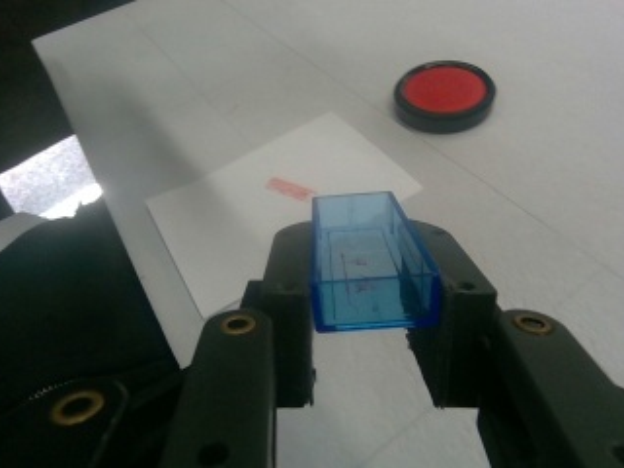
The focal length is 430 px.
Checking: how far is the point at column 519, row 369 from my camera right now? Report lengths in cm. 6.1 cm
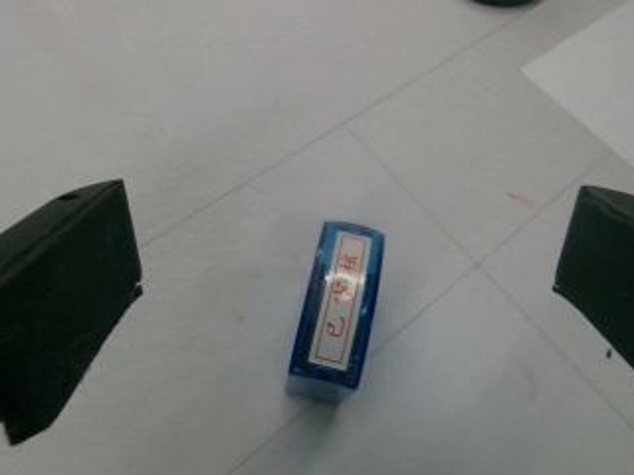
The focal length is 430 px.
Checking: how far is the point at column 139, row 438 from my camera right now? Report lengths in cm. 14.9 cm
